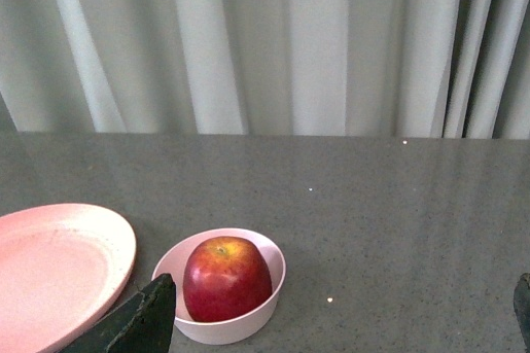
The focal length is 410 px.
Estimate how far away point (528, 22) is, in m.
0.60
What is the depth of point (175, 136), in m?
0.76
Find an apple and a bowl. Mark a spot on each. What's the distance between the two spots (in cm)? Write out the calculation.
Apple: pixel (226, 281), depth: about 34.0 cm
Bowl: pixel (236, 329), depth: about 35.3 cm
Gap across the image: about 4.5 cm
Depth gap = 35.3 - 34.0 = 1.3 cm
Distance = sqrt(gap across the image^2 + depth gap^2) = sqrt(4.5^2 + 1.3^2) = 4.7 cm
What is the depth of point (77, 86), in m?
0.73
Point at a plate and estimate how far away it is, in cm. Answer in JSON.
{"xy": [58, 260], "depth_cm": 45.6}
